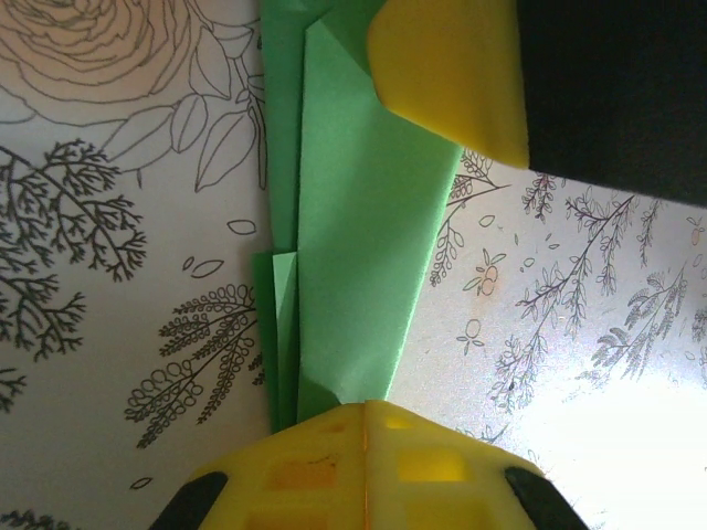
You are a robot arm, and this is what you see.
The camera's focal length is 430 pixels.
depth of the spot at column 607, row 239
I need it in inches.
6.3in
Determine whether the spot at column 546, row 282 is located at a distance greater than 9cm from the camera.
yep
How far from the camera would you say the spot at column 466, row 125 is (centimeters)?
6.5cm
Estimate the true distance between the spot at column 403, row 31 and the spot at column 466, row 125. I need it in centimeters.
2.0cm
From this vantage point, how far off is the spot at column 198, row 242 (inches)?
3.1in
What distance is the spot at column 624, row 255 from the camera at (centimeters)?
16.8cm
